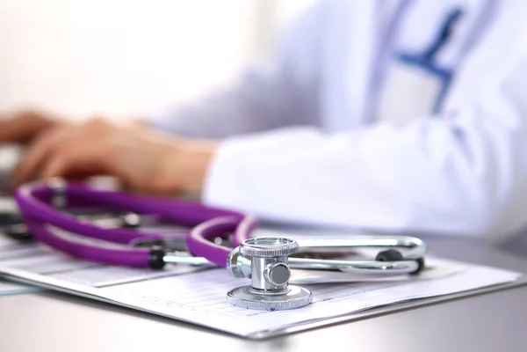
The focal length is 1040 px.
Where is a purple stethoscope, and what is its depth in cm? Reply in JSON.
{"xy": [198, 242], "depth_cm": 57.7}
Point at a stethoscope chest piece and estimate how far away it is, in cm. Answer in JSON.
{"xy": [265, 275], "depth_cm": 52.2}
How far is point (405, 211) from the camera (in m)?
0.833
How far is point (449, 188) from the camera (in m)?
0.845
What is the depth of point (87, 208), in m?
0.801
